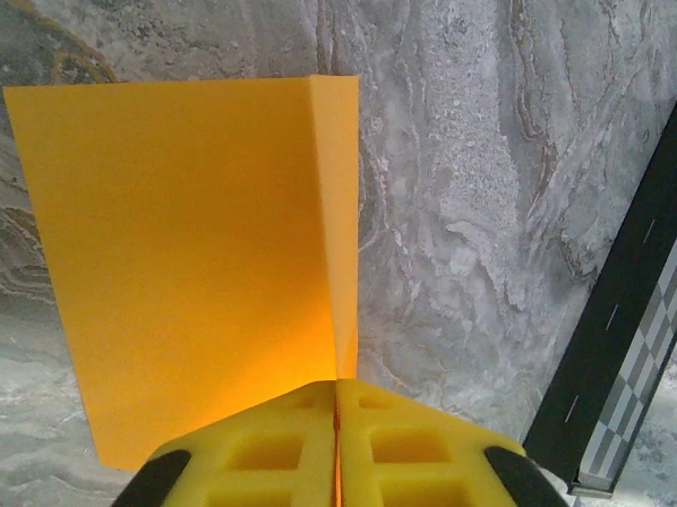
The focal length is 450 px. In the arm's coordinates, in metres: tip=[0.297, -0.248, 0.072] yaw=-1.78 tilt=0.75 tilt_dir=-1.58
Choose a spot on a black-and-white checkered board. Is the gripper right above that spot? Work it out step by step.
Black-and-white checkered board: pixel (643, 362)
Spot straight below the gripper: (298, 377)
Error right in the image ≈ 0.380 m
Error up in the image ≈ -0.165 m, after correcting for the viewing angle (in raw pixels, the point is above the landing spot)
Image right, in the arm's axes = (cos(yaw), sin(yaw)) = (cos(-1.78), sin(-1.78)) = (-0.208, -0.978)
Image up, in the arm's axes = (-sin(yaw), cos(yaw)) = (0.978, -0.208)
Move = error right · image right + error up · image up = 0.380 · (-0.208, -0.978) + (-0.165) · (0.978, -0.208) = (-0.240, -0.337) m
Goal = tip + move = (0.297, -0.248) + (-0.240, -0.337) = (0.057, -0.585) m
Distance to move = √((-0.240)² + (-0.337)²) = 0.414 m
Lined up (within 0.02 m)? 0.414 ≥ 0.02, so no
